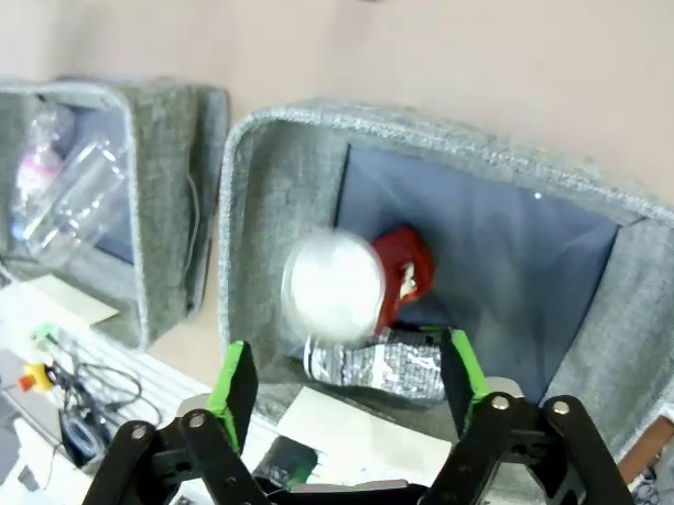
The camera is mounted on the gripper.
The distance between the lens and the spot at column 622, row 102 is 18.0 centimeters.
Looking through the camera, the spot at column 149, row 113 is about 22.0 centimeters away.
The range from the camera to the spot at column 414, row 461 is 25.1 centimeters.
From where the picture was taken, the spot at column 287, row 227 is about 27.2 centimeters away.
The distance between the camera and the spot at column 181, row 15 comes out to 28.9 centimeters.
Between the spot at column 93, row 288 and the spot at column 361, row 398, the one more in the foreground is the spot at column 361, row 398.
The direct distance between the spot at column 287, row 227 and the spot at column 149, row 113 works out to 11.9 centimeters.
